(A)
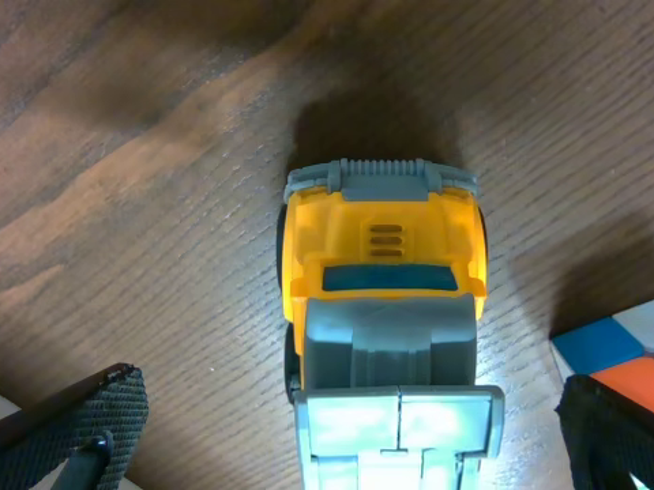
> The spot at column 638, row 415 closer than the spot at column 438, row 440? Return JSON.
{"estimate": true}
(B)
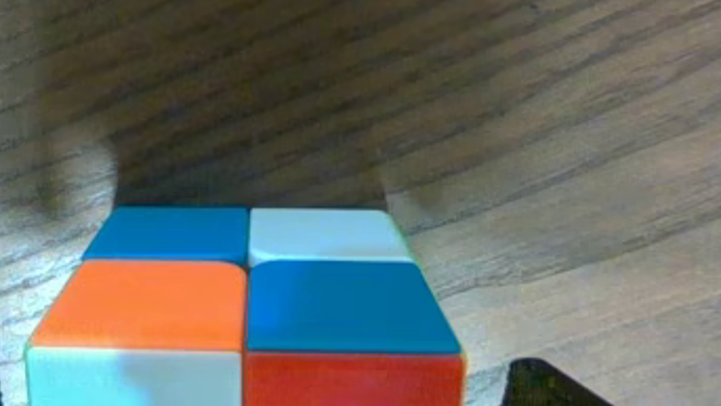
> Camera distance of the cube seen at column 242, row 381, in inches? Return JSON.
{"estimate_in": 2.9}
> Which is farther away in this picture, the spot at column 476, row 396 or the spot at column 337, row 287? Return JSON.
{"estimate": "spot at column 476, row 396"}
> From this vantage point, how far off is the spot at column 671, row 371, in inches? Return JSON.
{"estimate_in": 5.6}
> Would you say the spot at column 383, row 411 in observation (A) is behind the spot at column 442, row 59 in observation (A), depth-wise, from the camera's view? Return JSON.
{"estimate": false}
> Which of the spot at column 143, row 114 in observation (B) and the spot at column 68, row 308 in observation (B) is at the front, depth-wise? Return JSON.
{"estimate": "spot at column 68, row 308 in observation (B)"}
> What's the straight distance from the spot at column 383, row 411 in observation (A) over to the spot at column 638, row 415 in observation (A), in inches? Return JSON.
{"estimate_in": 1.8}
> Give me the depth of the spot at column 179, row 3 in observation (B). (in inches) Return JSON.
{"estimate_in": 4.3}
